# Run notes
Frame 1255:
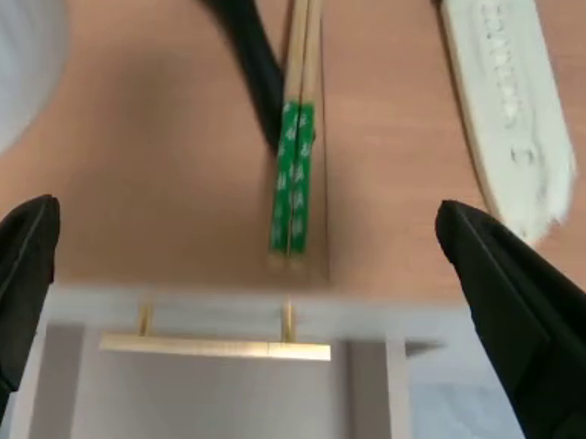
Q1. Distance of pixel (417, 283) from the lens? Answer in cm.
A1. 21.3 cm

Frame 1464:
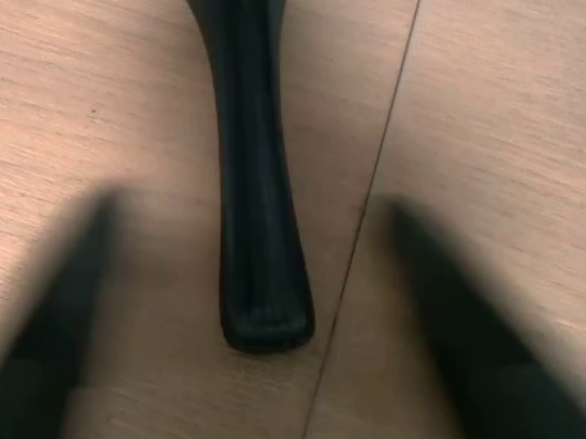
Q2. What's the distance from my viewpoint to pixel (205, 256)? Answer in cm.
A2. 12.7 cm

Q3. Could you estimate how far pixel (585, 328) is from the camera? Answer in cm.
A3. 13.9 cm

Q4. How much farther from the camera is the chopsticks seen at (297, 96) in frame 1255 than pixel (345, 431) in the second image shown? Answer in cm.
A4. 12.1 cm

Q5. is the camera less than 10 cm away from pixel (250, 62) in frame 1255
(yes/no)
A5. No

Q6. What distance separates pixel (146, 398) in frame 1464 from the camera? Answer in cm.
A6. 11.4 cm

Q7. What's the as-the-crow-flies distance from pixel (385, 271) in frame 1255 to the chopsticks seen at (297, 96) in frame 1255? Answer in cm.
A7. 9.2 cm

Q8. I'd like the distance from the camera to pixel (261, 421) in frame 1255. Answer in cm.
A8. 53.6 cm

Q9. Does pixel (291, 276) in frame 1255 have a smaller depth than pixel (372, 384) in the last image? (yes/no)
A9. No

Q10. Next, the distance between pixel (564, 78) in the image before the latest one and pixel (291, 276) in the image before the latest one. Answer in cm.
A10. 17.9 cm

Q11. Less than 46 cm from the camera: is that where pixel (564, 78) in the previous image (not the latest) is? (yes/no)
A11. Yes

